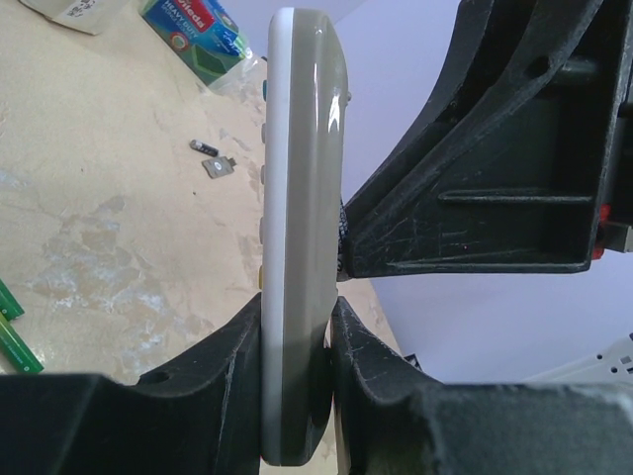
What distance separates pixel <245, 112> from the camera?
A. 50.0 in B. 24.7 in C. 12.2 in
B
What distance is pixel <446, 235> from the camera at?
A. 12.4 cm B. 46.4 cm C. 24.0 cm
A
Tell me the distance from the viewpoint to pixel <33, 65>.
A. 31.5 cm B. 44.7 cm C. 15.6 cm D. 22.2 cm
A
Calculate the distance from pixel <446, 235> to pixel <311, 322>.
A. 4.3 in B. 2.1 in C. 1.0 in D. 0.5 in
B
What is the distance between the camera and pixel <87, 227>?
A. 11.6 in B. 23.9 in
A
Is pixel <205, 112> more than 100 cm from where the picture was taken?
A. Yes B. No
B
